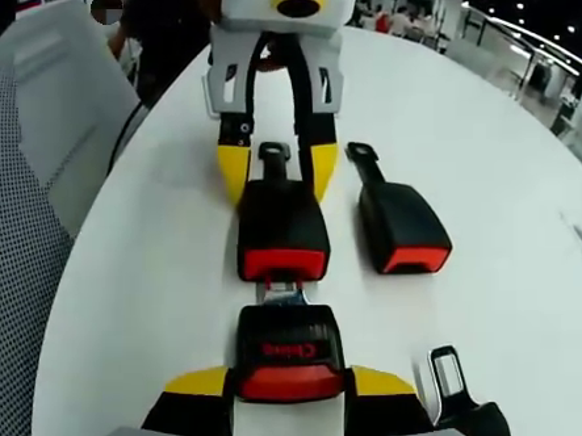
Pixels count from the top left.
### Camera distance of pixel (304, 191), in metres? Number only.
0.190

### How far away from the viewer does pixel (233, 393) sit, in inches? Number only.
3.5

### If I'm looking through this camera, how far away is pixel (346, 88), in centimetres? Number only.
42.7

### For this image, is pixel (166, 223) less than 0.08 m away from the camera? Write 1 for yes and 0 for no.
0

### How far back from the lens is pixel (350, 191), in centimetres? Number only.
23.7

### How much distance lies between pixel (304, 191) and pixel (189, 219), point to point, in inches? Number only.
3.4

